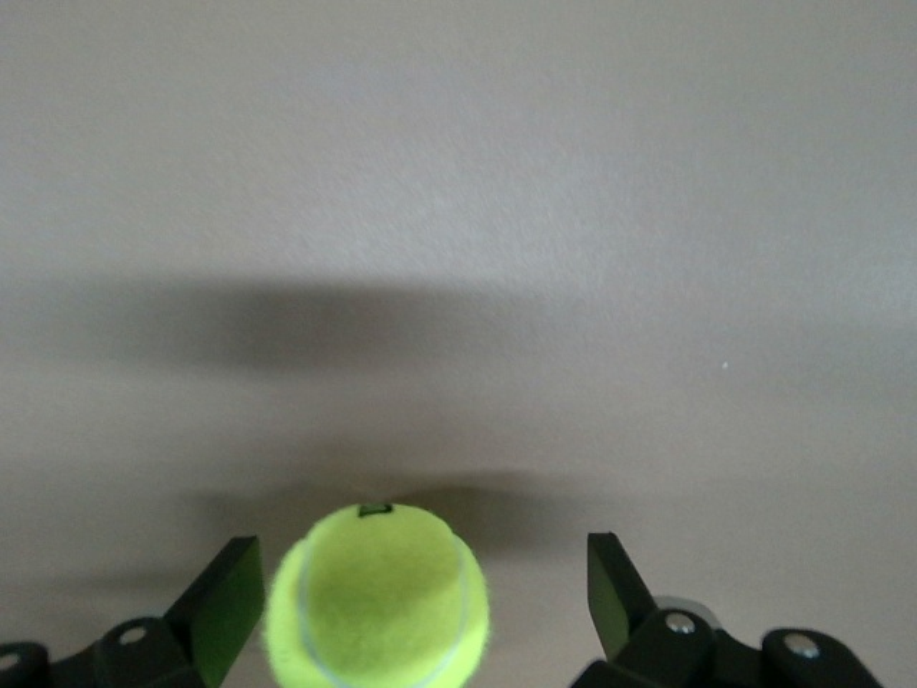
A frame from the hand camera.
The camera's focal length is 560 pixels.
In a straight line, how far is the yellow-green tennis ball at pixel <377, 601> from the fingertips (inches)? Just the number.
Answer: 0.8
